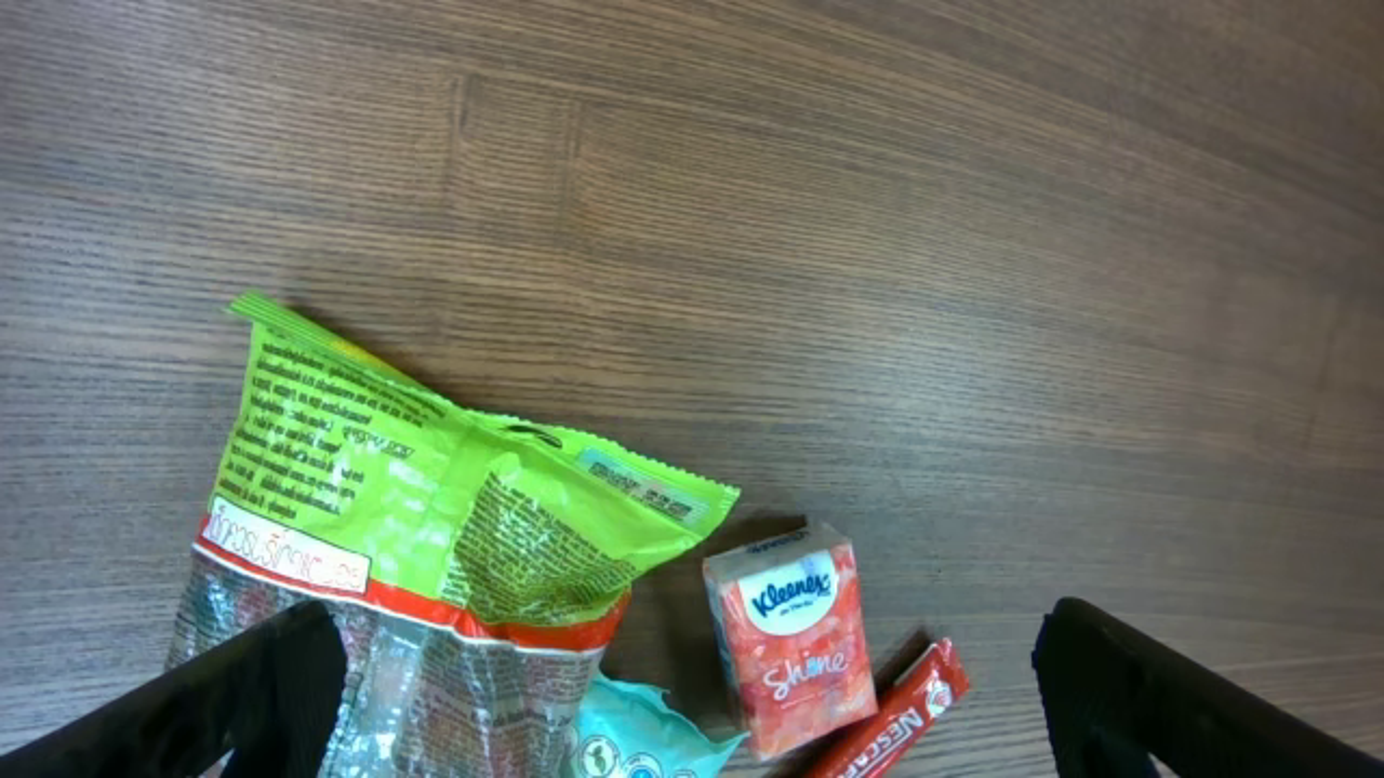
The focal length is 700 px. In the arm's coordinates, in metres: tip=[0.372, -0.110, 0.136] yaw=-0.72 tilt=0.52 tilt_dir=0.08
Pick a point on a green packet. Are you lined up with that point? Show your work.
Green packet: pixel (424, 508)
Spot straight below the gripper: (546, 476)
Offset right in the image ≈ -0.032 m
Offset up in the image ≈ -0.006 m
Image right, in the arm's axes = (cos(yaw), sin(yaw)) = (cos(-0.72), sin(-0.72)) = (0.752, -0.659)
Image up, in the arm's axes = (-sin(yaw), cos(yaw)) = (0.659, 0.752)
Move = offset right * image right + offset up * image up = -0.032 * (0.752, -0.659) + (-0.006) * (0.659, 0.752) = (-0.028, 0.017) m
Target = tip + move = (0.372, -0.110) + (-0.028, 0.017) = (0.344, -0.093) m
Distance to move = sqrt((-0.028)^2 + 0.017^2) = 0.033 m
Lined up (within 0.02 m)? 0.033 >= 0.02, so no
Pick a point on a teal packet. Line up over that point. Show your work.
Teal packet: pixel (641, 742)
Spot straight below the gripper: (546, 476)
Offset right in the image ≈ 0.033 m
Offset up in the image ≈ -0.095 m
Image right, in the arm's axes = (cos(yaw), sin(yaw)) = (cos(-0.72), sin(-0.72)) = (0.752, -0.659)
Image up, in the arm's axes = (-sin(yaw), cos(yaw)) = (0.659, 0.752)
Move = offset right * image right + offset up * image up = 0.033 * (0.752, -0.659) + (-0.095) * (0.659, 0.752) = (-0.038, -0.093) m
Target = tip + move = (0.372, -0.110) + (-0.038, -0.093) = (0.334, -0.203) m
Distance to move = sqrt((-0.038)^2 + (-0.093)^2) = 0.100 m
Lined up already (within 0.02 m)? 0.100 >= 0.02, so no
